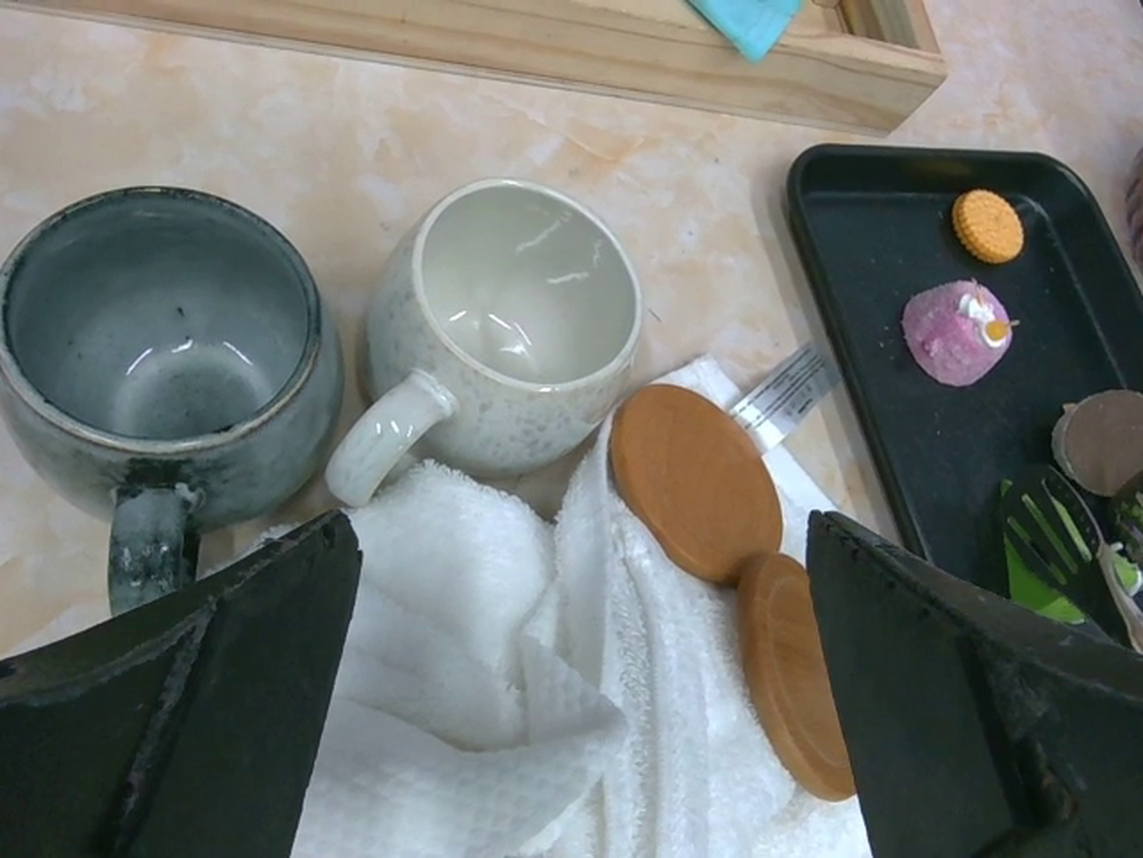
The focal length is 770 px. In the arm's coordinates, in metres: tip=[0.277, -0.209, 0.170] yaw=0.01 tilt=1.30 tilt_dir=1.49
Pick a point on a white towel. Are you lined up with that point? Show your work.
White towel: pixel (472, 714)
Going straight down, the gripper lands at: (473, 614)
Gap right in the image ≈ 0.000 m
Gap up in the image ≈ -0.029 m
Image right, in the arm's axes = (cos(yaw), sin(yaw)) = (cos(0.01), sin(0.01)) = (1.000, 0.010)
Image up, in the arm's axes = (-sin(yaw), cos(yaw)) = (-0.010, 1.000)
Move = gap right × image right + gap up × image up = 0.000 × (1.000, 0.010) + (-0.029) × (-0.010, 1.000) = (0.000, -0.029) m
New position = tip + move = (0.277, -0.209) + (0.000, -0.029) = (0.277, -0.238) m
Length of the move = √(0.000² + (-0.029)²) = 0.029 m
Lined up (within 0.02 m)? 0.029 ≥ 0.02, so no
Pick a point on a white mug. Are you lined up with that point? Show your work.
White mug: pixel (499, 313)
Going straight down, the gripper lands at: (473, 614)
Gap right in the image ≈ 0.010 m
Gap up in the image ≈ 0.131 m
Image right, in the arm's axes = (cos(yaw), sin(yaw)) = (cos(0.01), sin(0.01)) = (1.000, 0.010)
Image up, in the arm's axes = (-sin(yaw), cos(yaw)) = (-0.010, 1.000)
Move = gap right × image right + gap up × image up = 0.010 × (1.000, 0.010) + 0.131 × (-0.010, 1.000) = (0.009, 0.131) m
New position = tip + move = (0.277, -0.209) + (0.009, 0.131) = (0.286, -0.078) m
Length of the move = √(0.009² + 0.131²) = 0.131 m
Lined up (within 0.02 m)? 0.131 ≥ 0.02, so no
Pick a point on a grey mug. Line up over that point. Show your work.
Grey mug: pixel (159, 349)
Going straight down, the gripper lands at: (473, 614)
Gap right in the image ≈ -0.111 m
Gap up in the image ≈ 0.094 m
Image right, in the arm's axes = (cos(yaw), sin(yaw)) = (cos(0.01), sin(0.01)) = (1.000, 0.010)
Image up, in the arm's axes = (-sin(yaw), cos(yaw)) = (-0.010, 1.000)
Move = gap right × image right + gap up × image up = -0.111 × (1.000, 0.010) + 0.094 × (-0.010, 1.000) = (-0.112, 0.093) m
New position = tip + move = (0.277, -0.209) + (-0.112, 0.093) = (0.165, -0.116) m
Length of the move = √((-0.112)² + 0.093²) = 0.146 m
Lined up already (within 0.02 m)? 0.146 ≥ 0.02, so no
